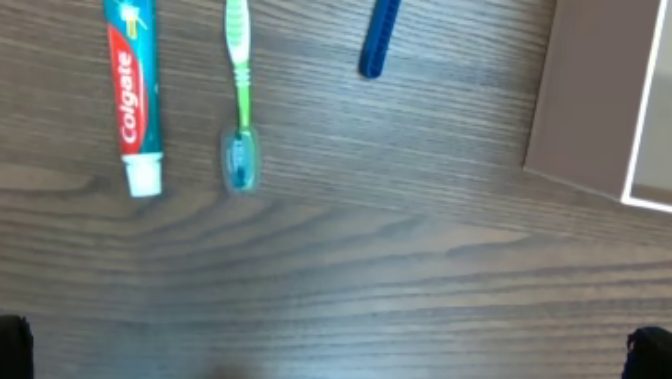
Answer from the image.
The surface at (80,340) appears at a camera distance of 34.5cm.
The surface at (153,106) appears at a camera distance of 31.2cm.
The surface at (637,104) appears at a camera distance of 24.8cm.
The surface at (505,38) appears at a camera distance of 34.0cm.
